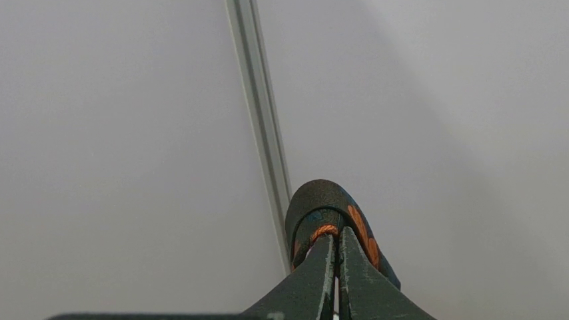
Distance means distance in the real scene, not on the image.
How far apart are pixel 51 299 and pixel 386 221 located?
0.475 meters

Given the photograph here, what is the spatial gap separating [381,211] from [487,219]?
0.549ft

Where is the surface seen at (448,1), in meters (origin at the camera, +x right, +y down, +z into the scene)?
(0.213, -0.207, 0.549)

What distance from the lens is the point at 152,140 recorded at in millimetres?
533

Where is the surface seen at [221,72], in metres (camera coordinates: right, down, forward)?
(-0.087, -0.125, 0.644)

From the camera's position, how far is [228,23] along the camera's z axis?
658 millimetres

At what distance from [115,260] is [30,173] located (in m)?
0.130

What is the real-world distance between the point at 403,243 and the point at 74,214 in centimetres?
48.4

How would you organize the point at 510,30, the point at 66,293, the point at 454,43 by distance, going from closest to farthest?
1. the point at 66,293
2. the point at 510,30
3. the point at 454,43

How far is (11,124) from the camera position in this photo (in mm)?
401

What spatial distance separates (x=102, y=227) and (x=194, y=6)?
301 millimetres

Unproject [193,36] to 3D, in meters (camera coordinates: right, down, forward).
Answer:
(-0.116, -0.161, 0.590)

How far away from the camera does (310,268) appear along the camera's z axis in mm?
102

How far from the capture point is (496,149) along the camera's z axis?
588 mm

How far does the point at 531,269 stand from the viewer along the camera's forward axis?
0.625 meters

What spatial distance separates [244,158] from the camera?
70.1 cm

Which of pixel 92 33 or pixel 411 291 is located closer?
pixel 92 33

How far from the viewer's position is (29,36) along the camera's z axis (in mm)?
410

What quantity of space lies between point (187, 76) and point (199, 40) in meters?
0.057

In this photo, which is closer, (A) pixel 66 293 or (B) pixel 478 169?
(A) pixel 66 293

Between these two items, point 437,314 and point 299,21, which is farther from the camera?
point 437,314

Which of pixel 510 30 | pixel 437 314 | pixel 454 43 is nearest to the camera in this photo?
pixel 510 30

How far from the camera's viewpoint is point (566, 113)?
0.533m
